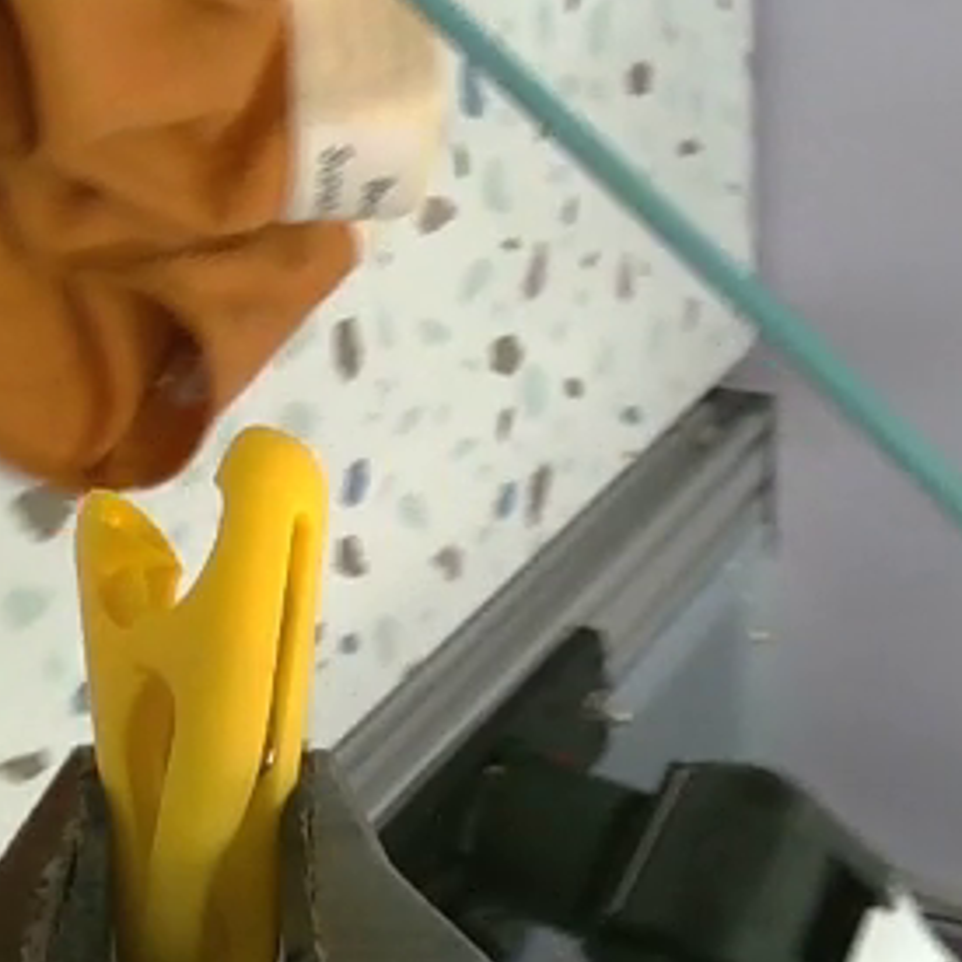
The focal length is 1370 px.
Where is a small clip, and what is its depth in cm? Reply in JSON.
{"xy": [197, 683], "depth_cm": 12.4}
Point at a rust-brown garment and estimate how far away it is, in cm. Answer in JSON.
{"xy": [12, 152], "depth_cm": 29.3}
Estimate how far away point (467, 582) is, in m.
0.53
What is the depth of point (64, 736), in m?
0.38
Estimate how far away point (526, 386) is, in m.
0.53
